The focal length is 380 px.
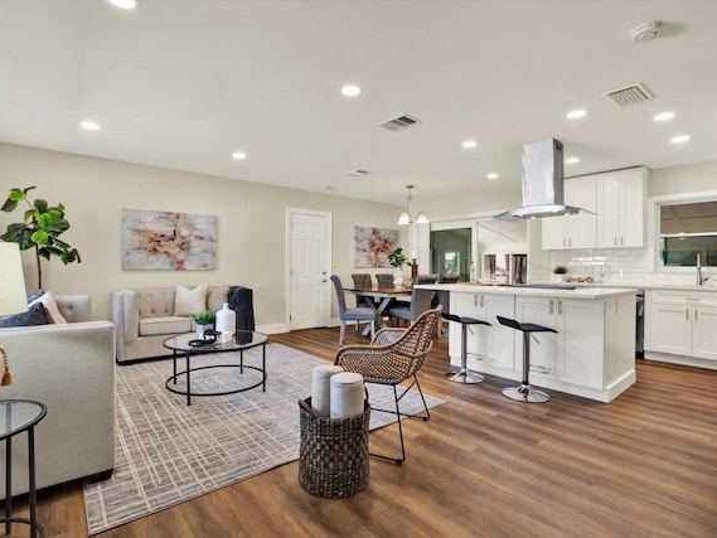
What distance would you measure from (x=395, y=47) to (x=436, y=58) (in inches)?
12.3

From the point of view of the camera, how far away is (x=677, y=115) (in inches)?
135

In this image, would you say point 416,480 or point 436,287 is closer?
point 416,480

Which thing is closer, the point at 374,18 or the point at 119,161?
the point at 374,18

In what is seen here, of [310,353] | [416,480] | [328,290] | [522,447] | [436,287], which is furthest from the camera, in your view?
[328,290]

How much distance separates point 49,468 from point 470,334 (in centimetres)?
355

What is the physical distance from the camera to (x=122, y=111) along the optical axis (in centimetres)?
332

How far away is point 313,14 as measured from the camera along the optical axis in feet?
6.85

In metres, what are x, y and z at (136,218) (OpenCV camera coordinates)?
(-2.93, -0.66, 4.96)

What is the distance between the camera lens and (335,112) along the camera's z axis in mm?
3397

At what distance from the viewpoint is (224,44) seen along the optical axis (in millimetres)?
2355

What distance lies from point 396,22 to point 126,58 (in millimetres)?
1774

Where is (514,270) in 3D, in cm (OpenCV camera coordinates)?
(266, 2, 658)

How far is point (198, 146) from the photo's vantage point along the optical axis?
4.32m

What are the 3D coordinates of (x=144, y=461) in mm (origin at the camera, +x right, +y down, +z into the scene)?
(-1224, 1100, 2151)

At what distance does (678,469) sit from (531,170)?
2.98m

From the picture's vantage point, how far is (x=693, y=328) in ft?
14.6

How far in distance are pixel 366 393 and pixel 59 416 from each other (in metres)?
1.51

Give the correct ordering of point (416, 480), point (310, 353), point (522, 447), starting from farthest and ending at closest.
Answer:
point (310, 353)
point (522, 447)
point (416, 480)

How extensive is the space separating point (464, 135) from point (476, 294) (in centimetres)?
165

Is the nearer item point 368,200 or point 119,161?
point 119,161

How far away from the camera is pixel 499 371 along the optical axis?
3874mm

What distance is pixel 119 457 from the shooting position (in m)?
2.19
